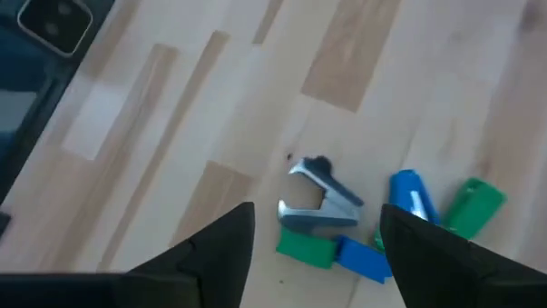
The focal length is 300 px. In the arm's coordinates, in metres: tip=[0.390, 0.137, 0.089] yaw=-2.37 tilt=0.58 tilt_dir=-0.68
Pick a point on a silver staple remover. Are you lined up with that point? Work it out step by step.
Silver staple remover: at (337, 209)
Where the gripper would land: (318, 221)
Gap right in the picture ≈ 0.013 m
Gap up in the picture ≈ 0.007 m
Picture right, in the arm's axes = (cos(yaw), sin(yaw)) = (cos(-2.37), sin(-2.37)) = (-0.717, -0.697)
Picture up, in the arm's axes = (-sin(yaw), cos(yaw)) = (0.697, -0.717)
Move = gap right * picture right + gap up * picture up = 0.013 * (-0.717, -0.697) + 0.007 * (0.697, -0.717) = (-0.004, -0.014) m
Goal = tip + move = (0.390, 0.137) + (-0.004, -0.014) = (0.386, 0.123) m
Length of the move = sqrt((-0.004)^2 + (-0.014)^2) = 0.015 m
Lined up (within 0.02 m)? 0.015 < 0.02, so yes
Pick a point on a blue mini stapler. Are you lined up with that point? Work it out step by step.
Blue mini stapler: at (410, 196)
Where the gripper would land: (318, 221)
Gap right in the picture ≈ 0.059 m
Gap up in the picture ≈ 0.015 m
Picture right, in the arm's axes = (cos(yaw), sin(yaw)) = (cos(-2.37), sin(-2.37)) = (-0.717, -0.697)
Picture up, in the arm's axes = (-sin(yaw), cos(yaw)) = (0.697, -0.717)
Move = gap right * picture right + gap up * picture up = 0.059 * (-0.717, -0.697) + 0.015 * (0.697, -0.717) = (-0.032, -0.052) m
Goal = tip + move = (0.390, 0.137) + (-0.032, -0.052) = (0.358, 0.085) m
Length of the move = sqrt((-0.032)^2 + (-0.052)^2) = 0.061 m
Lined up (within 0.02 m)? 0.061 >= 0.02, so no
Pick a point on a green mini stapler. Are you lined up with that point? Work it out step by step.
Green mini stapler: at (473, 204)
Where the gripper would land: (318, 221)
Gap right in the picture ≈ 0.095 m
Gap up in the picture ≈ 0.010 m
Picture right, in the arm's axes = (cos(yaw), sin(yaw)) = (cos(-2.37), sin(-2.37)) = (-0.717, -0.697)
Picture up, in the arm's axes = (-sin(yaw), cos(yaw)) = (0.697, -0.717)
Move = gap right * picture right + gap up * picture up = 0.095 * (-0.717, -0.697) + 0.010 * (0.697, -0.717) = (-0.061, -0.073) m
Goal = tip + move = (0.390, 0.137) + (-0.061, -0.073) = (0.329, 0.064) m
Length of the move = sqrt((-0.061)^2 + (-0.073)^2) = 0.095 m
Lined up (within 0.02 m)? 0.095 >= 0.02, so no
